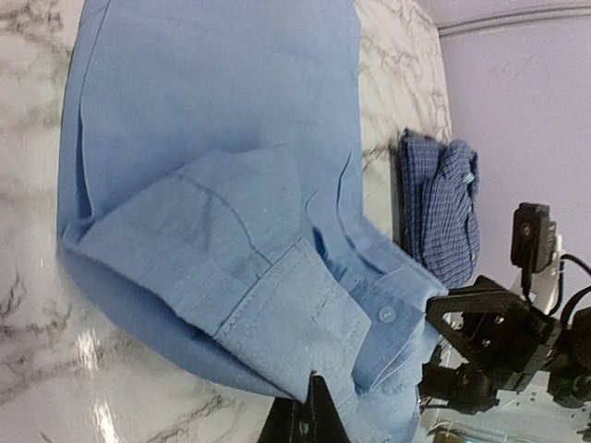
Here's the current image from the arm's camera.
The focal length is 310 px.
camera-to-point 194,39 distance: 0.167 metres
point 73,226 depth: 0.126 metres
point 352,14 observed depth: 0.302 metres
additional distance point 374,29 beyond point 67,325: 0.227 metres
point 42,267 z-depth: 0.116 metres
